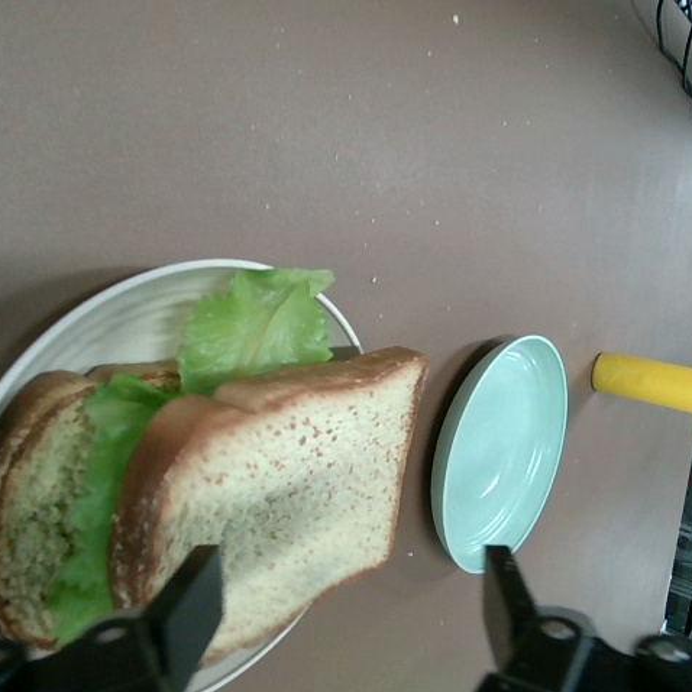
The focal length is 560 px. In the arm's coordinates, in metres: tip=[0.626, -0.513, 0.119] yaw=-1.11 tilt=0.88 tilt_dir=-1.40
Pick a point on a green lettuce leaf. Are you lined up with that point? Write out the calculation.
Green lettuce leaf: pixel (258, 326)
Where the gripper would land if it went straight down: (245, 503)
Error right in the picture ≈ 0.047 m
Error up in the picture ≈ 0.047 m
Picture right, in the arm's axes = (cos(yaw), sin(yaw)) = (cos(-1.11), sin(-1.11)) = (0.445, -0.896)
Picture up, in the arm's axes = (-sin(yaw), cos(yaw)) = (0.896, 0.445)
Move = error right * picture right + error up * picture up = 0.047 * (0.445, -0.896) + 0.047 * (0.896, 0.445) = (0.063, -0.021) m
Goal = tip + move = (0.626, -0.513) + (0.063, -0.021) = (0.689, -0.534) m
Length of the move = sqrt(0.063^2 + (-0.021)^2) = 0.066 m
Lined up (within 0.02 m)? 0.066 >= 0.02, so no
